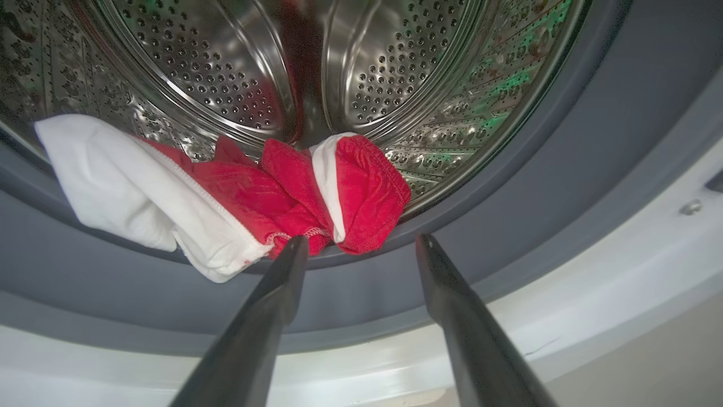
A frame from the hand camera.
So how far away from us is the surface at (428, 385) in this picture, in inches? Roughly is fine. 8 in
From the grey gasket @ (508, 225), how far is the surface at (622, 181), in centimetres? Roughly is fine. 5 cm
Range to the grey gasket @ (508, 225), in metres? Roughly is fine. 0.14 m
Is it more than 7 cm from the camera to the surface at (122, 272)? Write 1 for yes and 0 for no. 1
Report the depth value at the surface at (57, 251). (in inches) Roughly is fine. 6 in
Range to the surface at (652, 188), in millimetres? 88 mm
